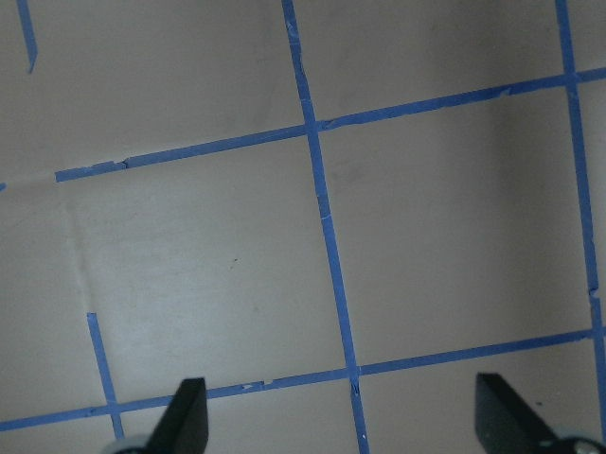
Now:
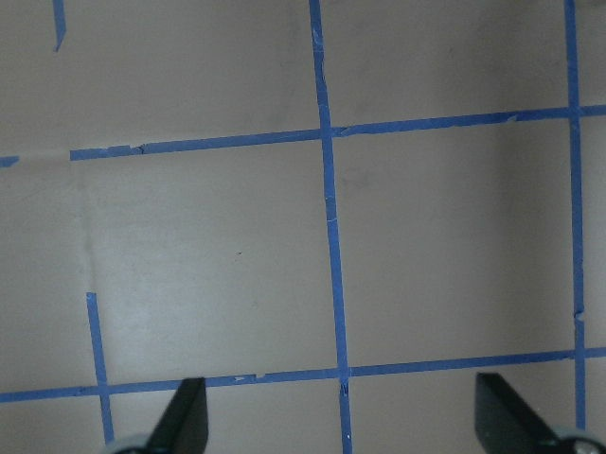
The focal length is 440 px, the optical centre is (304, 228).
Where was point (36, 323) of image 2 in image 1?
[40, 347]
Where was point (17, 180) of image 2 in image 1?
[6, 206]
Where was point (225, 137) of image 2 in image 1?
[209, 143]
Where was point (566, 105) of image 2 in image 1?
[562, 72]
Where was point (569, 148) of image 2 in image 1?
[569, 118]
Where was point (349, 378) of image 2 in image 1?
[359, 377]
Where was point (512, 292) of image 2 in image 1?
[522, 275]
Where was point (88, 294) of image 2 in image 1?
[88, 315]
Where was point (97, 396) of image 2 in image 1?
[107, 416]
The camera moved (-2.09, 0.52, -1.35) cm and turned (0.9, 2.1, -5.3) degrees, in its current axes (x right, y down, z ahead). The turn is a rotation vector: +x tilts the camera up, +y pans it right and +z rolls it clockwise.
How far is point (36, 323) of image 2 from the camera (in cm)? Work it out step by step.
Match in image 1: (40, 347)
Lens distortion: small
With the camera's turn undone = (40, 347) rotated by (-0.9, -2.1, 5.3) degrees = (6, 331)
Disparity in x = 6 - 36 = -30 px
Pixels from centre = 6 - 304 = -298 px
Depth = (focal length × move right - pixels from centre × move ahead) / disparity = (440 × (-2.09) - (-298) × (-1.35)) / (-30) = (-919.6 - 402.3) / (-30) = -1321.9 / (-30) = 44.1 cm
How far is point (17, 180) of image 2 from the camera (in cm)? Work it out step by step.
Match in image 1: (6, 206)
Lens distortion: small
With the camera's turn undone = (6, 206) rotated by (-0.9, -2.1, 5.3) degrees = (-15, 184)
Disparity in x = -15 - 17 = -32 px
Pixels from centre = -15 - 304 = -319 px
Depth = (focal length × move right - pixels from centre × move ahead) / disparity = (440 × (-2.09) - (-319) × (-1.35)) / (-32) = (-919.6 - 430.65) / (-32) = -1350.25 / (-32) = 42.2 cm
